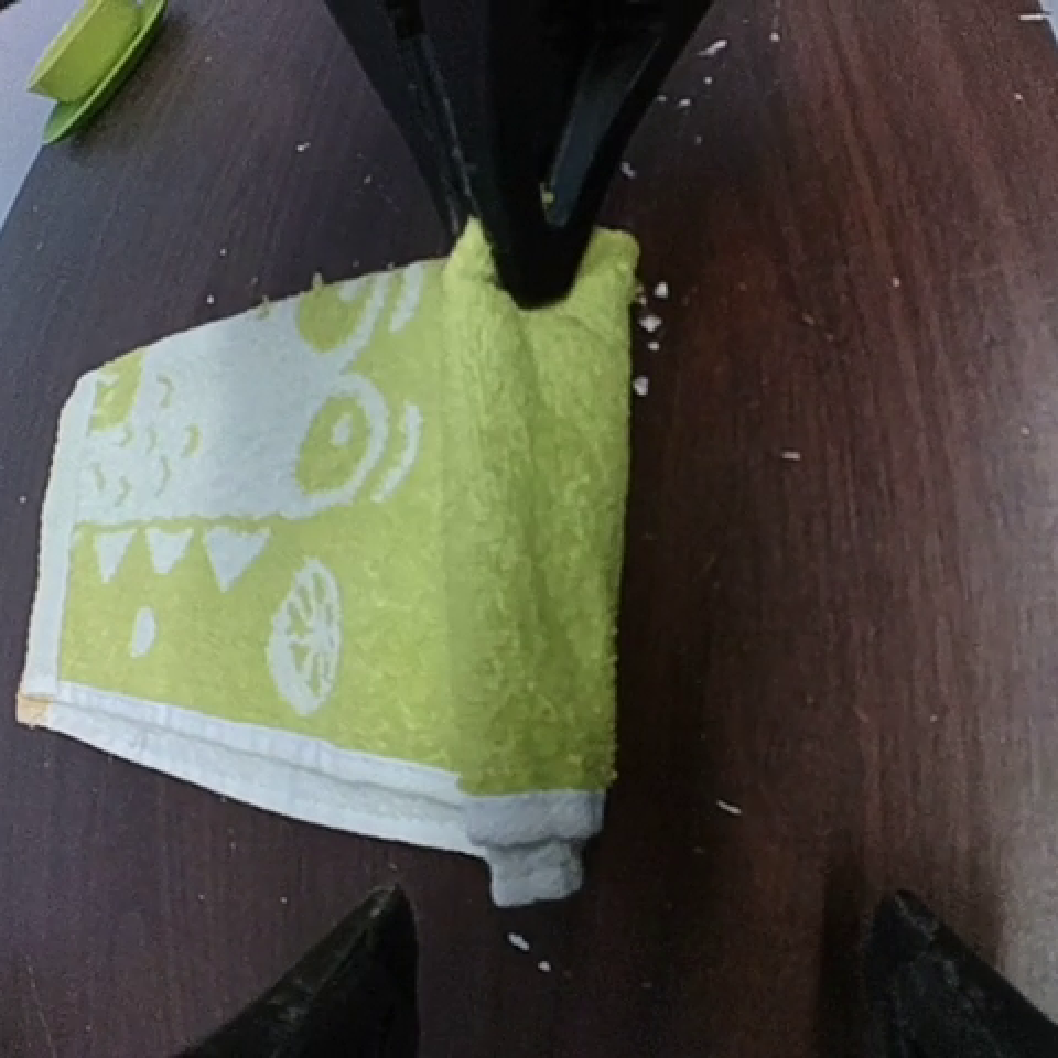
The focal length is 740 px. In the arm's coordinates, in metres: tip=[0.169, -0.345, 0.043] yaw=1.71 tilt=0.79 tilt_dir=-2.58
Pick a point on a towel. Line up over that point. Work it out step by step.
Towel: pixel (331, 523)
Spot straight below the gripper: (709, 897)
Gap right in the picture ≈ -0.084 m
Gap up in the picture ≈ 0.075 m
Picture right, in the arm's axes = (cos(yaw), sin(yaw)) = (cos(1.71), sin(1.71)) = (-0.139, 0.990)
Picture up, in the arm's axes = (-sin(yaw), cos(yaw)) = (-0.990, -0.139)
Move = gap right × picture right + gap up × picture up = -0.084 × (-0.139, 0.990) + 0.075 × (-0.990, -0.139) = (-0.063, -0.094) m
New position = tip + move = (0.169, -0.345) + (-0.063, -0.094) = (0.106, -0.439) m
Distance to move = √((-0.063)² + (-0.094)²) = 0.113 m
Lined up before the move (within 0.02 m)? 0.113 ≥ 0.02, so no
